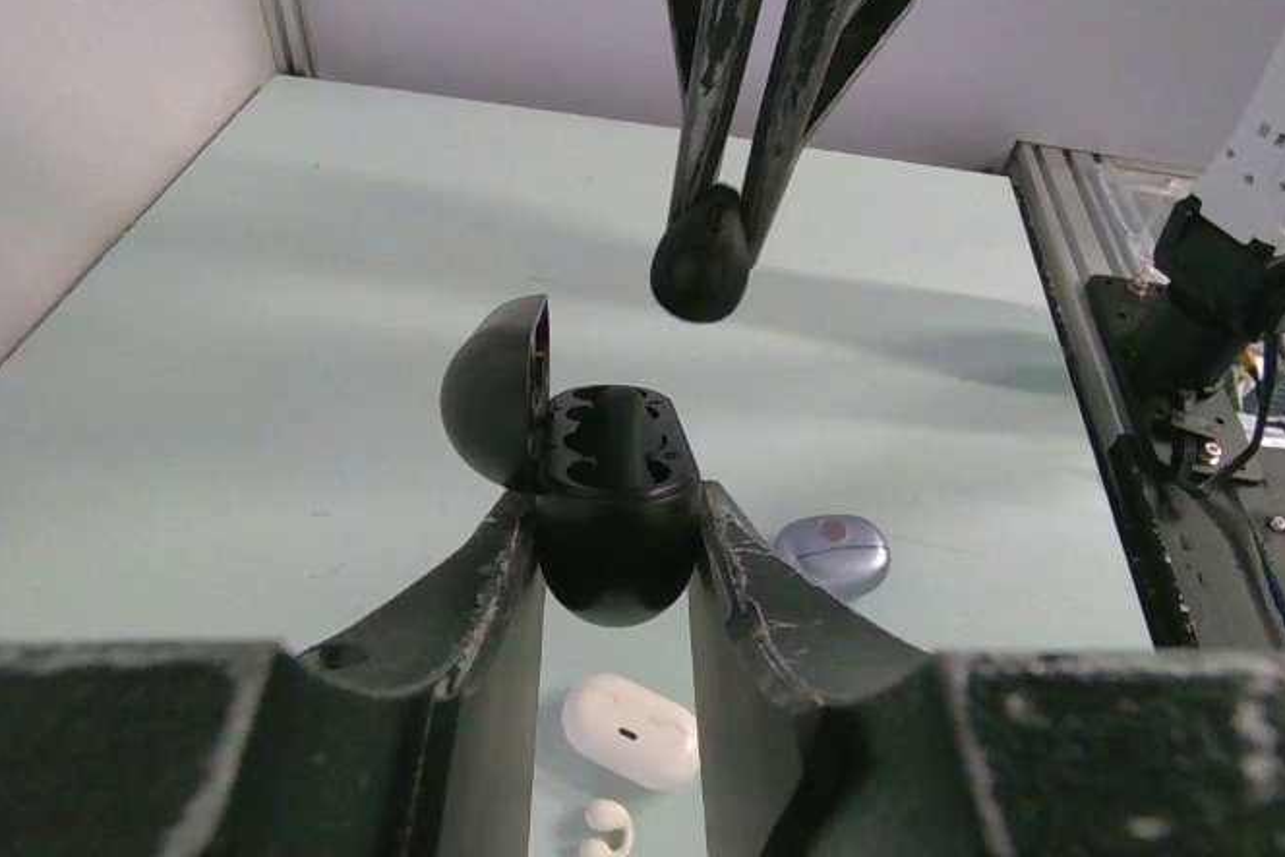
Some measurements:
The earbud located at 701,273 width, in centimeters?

1.5 cm

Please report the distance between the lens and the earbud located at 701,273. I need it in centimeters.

13.5 cm

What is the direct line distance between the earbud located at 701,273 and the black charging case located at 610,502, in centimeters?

4.4 cm

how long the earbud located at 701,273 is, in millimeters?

23 mm

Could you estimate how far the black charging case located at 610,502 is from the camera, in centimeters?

11.2 cm

